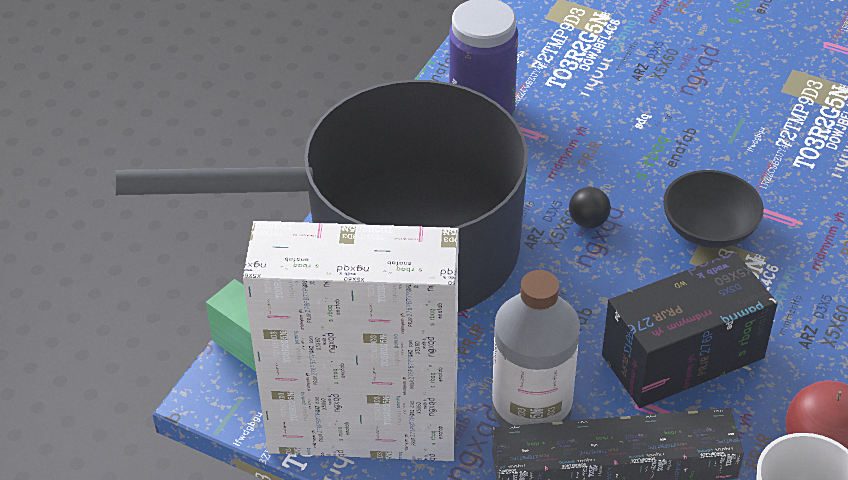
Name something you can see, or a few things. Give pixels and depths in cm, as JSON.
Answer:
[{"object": "pot", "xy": [398, 173], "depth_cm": 153.0}, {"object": "jar", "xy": [485, 50], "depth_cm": 149.7}]

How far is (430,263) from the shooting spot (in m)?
1.15

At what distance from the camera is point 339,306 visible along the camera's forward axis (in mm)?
1162

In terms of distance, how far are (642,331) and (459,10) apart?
399 mm

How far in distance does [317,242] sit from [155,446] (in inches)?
38.08

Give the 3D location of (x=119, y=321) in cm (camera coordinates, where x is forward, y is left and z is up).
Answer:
(220.3, 43.2, -11.6)

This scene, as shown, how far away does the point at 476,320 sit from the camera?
1405 millimetres

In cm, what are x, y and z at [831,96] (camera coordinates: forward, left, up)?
(160.7, -42.2, 14.9)

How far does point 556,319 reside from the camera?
1.23m

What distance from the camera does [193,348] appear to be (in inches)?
85.34

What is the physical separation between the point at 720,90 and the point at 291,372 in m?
0.62

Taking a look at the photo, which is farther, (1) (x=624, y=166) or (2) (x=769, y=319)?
(1) (x=624, y=166)

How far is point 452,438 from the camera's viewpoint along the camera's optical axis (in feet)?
4.19

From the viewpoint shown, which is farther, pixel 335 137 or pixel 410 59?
pixel 410 59

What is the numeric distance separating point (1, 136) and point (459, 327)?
1.30 metres

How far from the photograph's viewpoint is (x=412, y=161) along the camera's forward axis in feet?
5.01

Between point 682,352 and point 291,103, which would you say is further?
point 291,103

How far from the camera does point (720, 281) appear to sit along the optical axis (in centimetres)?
133.2
